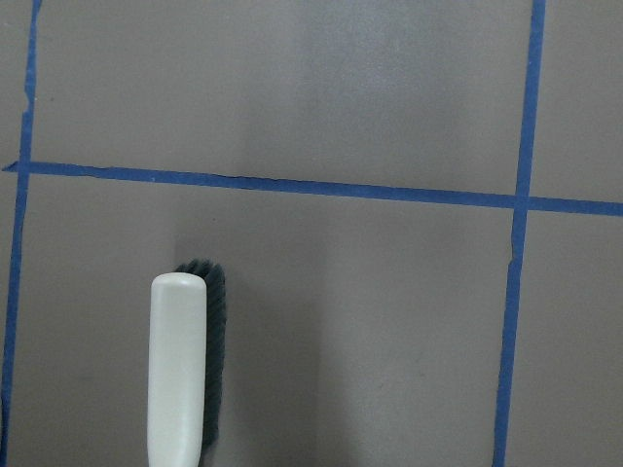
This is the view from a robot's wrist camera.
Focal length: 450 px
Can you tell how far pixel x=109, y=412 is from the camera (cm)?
37.2 centimetres
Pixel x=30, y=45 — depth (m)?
0.376 metres
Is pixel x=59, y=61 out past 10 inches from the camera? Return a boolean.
True
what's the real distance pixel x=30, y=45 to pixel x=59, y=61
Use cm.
3.0 centimetres
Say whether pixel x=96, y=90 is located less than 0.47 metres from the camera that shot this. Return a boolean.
True
